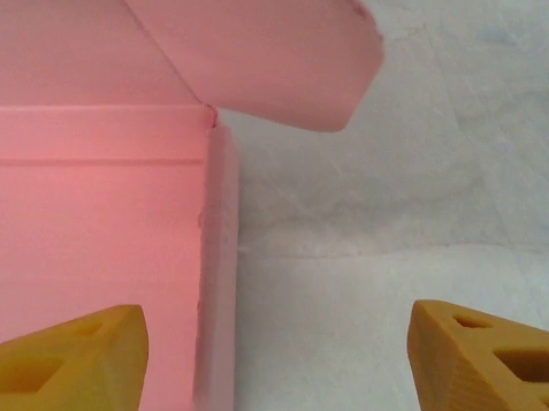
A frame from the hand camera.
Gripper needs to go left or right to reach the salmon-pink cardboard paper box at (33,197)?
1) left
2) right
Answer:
1
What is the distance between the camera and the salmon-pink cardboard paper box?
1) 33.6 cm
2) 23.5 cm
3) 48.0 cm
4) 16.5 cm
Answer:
4
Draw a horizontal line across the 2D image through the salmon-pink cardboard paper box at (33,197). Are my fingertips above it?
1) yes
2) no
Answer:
2
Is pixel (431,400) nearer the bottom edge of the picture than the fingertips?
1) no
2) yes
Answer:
2
